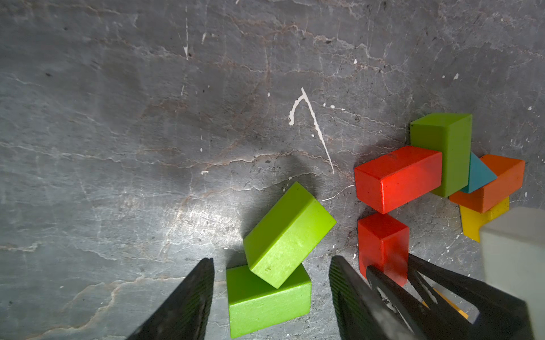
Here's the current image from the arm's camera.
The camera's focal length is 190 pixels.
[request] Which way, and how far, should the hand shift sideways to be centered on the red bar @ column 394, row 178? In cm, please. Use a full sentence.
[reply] The left/right gap between the gripper fingers and the red bar @ column 394, row 178 measures 9.0 cm right.
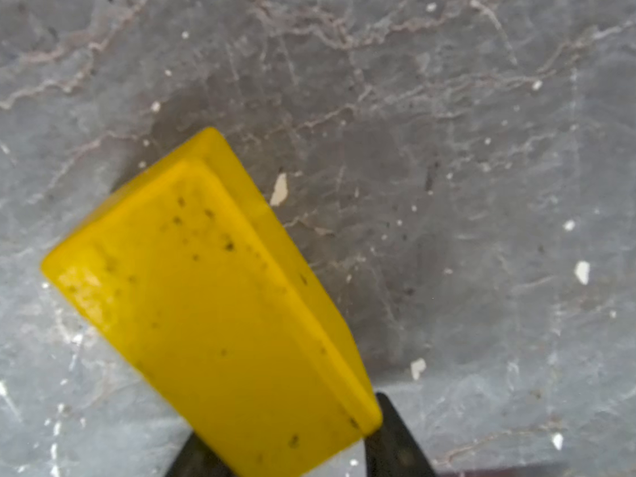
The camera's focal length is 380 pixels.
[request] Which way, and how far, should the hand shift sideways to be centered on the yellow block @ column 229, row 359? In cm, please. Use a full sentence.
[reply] The left/right gap between the gripper fingers and the yellow block @ column 229, row 359 measures 1.4 cm left.
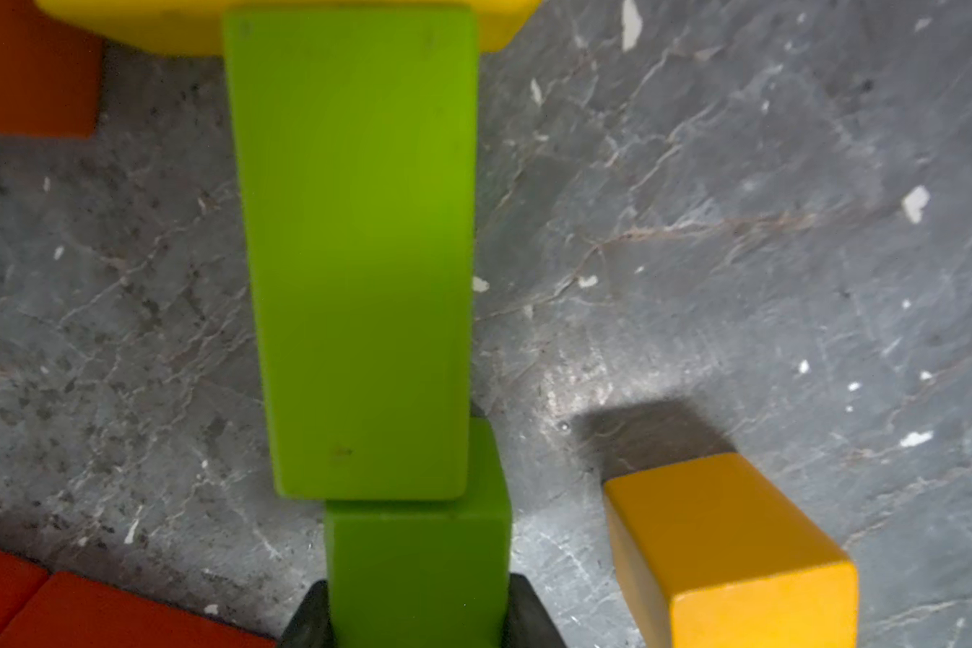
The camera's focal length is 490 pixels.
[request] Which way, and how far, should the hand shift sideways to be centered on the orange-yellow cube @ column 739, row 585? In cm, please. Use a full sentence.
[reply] The left/right gap between the gripper fingers and the orange-yellow cube @ column 739, row 585 measures 5.0 cm right.
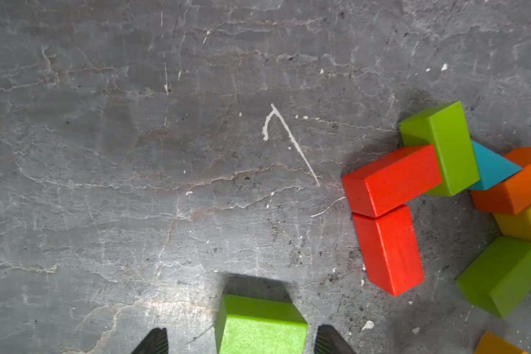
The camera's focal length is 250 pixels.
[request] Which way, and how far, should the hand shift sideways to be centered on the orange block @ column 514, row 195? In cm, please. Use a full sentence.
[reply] The left/right gap between the gripper fingers and the orange block @ column 514, row 195 measures 21.8 cm right.
